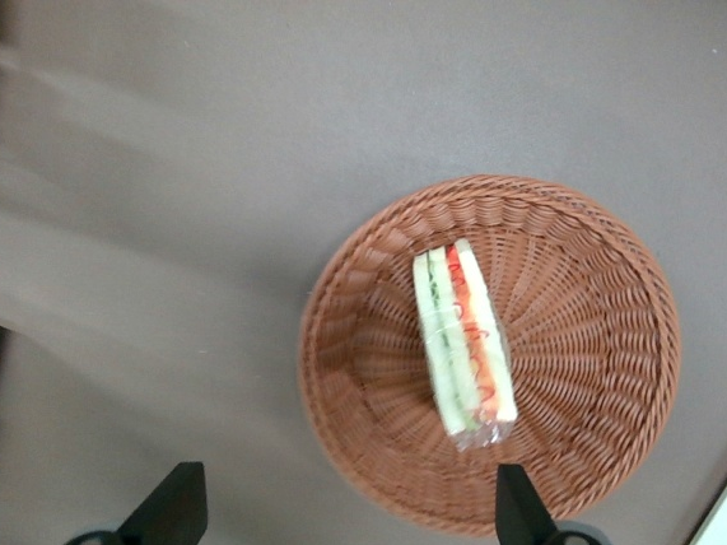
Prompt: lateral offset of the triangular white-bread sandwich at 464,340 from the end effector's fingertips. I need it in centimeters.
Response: 6.2 centimeters to the right, approximately.

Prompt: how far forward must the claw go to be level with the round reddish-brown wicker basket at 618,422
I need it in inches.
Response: 9.2 inches forward.

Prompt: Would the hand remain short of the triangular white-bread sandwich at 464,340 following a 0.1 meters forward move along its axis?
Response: yes

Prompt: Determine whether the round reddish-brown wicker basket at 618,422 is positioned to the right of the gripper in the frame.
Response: yes

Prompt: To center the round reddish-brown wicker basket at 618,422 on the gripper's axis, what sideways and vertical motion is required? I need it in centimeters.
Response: Shift 20.1 centimeters to the right and 7.9 centimeters down.

